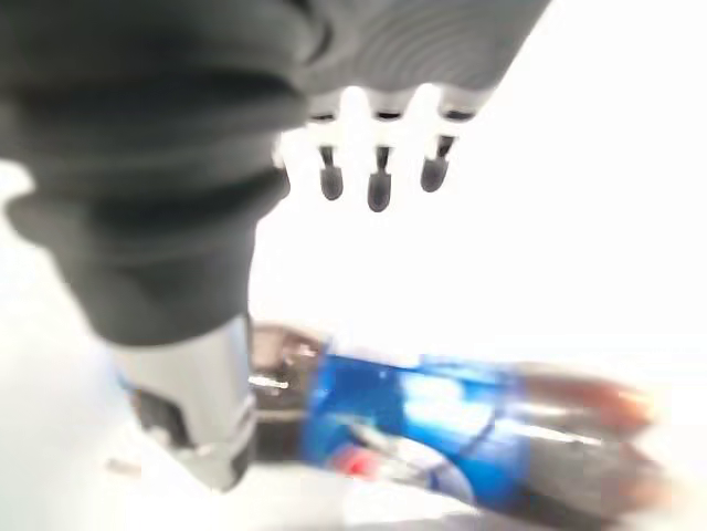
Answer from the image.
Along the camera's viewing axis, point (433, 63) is 7.7 centimeters out.
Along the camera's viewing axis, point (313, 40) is 5.6 centimeters out.
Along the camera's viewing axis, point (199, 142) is 4.7 centimeters out.
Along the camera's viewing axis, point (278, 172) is 6.1 centimeters out.
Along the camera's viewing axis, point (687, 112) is 14.3 centimeters out.
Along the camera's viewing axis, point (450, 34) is 6.9 centimeters out.
